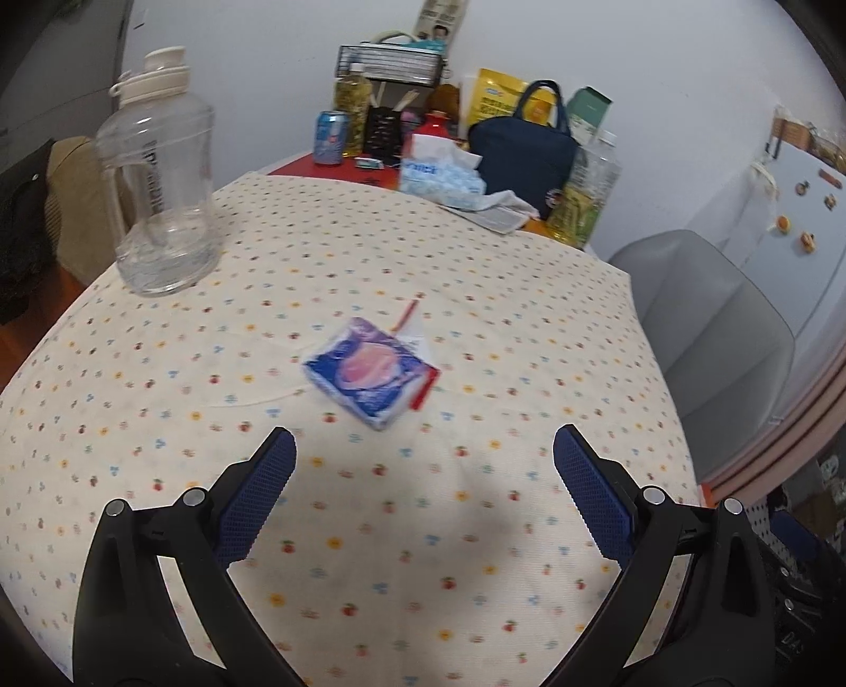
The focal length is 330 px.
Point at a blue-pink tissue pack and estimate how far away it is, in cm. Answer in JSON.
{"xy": [365, 368], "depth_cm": 20.3}
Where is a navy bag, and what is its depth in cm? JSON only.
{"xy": [527, 158], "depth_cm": 52.3}
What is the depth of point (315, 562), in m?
0.132
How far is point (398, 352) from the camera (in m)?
0.212
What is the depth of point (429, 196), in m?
0.481
